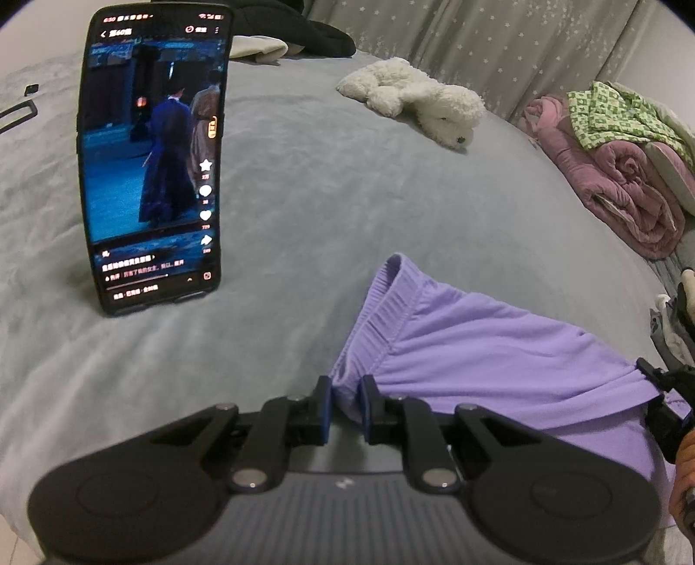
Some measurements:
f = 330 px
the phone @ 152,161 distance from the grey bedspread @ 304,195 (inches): 6
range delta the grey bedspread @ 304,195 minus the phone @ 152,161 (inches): 5
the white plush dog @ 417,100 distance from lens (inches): 19
